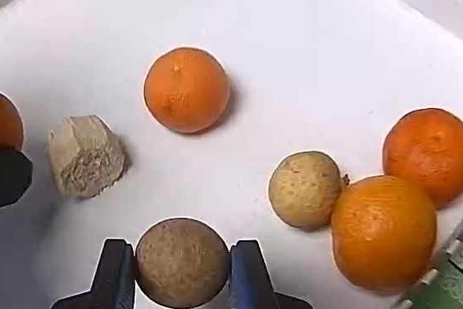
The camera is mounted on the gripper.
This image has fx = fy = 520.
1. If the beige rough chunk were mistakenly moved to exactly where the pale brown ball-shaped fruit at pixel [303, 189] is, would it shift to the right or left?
right
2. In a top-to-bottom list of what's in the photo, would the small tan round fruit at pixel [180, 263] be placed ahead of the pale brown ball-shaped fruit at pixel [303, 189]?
no
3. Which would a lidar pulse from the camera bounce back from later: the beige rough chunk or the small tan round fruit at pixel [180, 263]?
the beige rough chunk
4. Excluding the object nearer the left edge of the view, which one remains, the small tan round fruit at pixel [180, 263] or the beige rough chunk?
the small tan round fruit
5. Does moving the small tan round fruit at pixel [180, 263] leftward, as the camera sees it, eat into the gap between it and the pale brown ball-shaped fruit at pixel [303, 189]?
no
